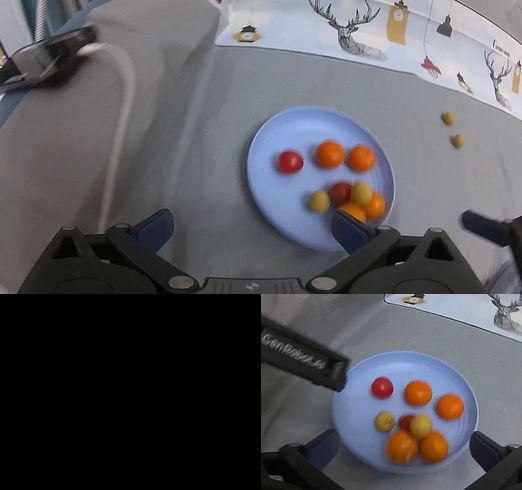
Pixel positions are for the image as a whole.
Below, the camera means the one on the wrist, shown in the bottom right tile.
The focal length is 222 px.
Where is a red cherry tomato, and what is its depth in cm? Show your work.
Pixel: (381, 387)
Edge pixels: (374, 396), (389, 380)
Apparent span = sqrt((389 - 374)**2 + (396 - 380)**2) = 22 px
Actual span ~ 3.1 cm
Depth = focal length * actual span / apparent span = 222 * 3.1 / 22 = 31.3 cm
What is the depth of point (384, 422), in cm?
27.4
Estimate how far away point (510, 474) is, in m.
0.07
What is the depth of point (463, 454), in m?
0.27
